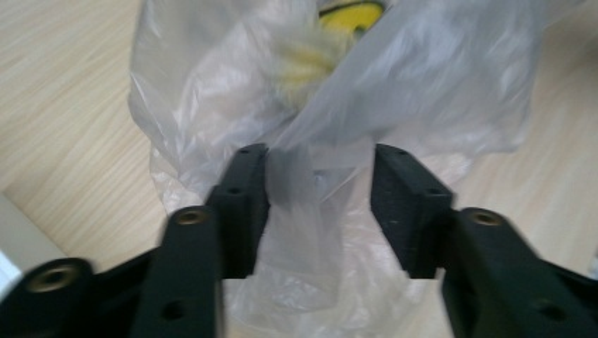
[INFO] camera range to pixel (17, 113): 0.263 m.
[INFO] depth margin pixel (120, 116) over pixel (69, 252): 0.046 m.
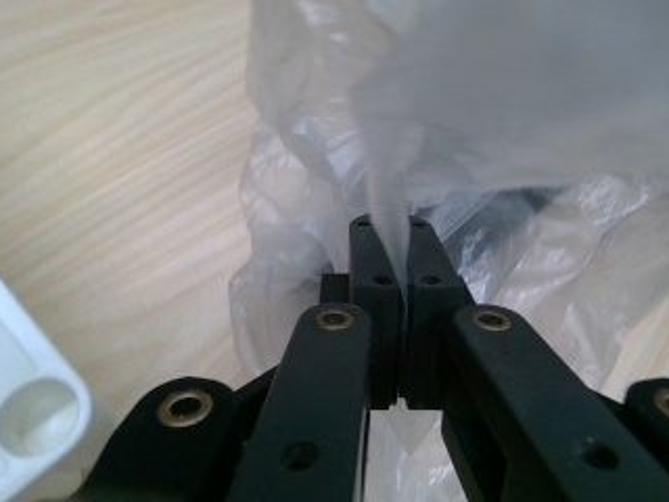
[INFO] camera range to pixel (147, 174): 0.223 m.
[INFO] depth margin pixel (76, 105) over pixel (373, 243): 0.135 m.
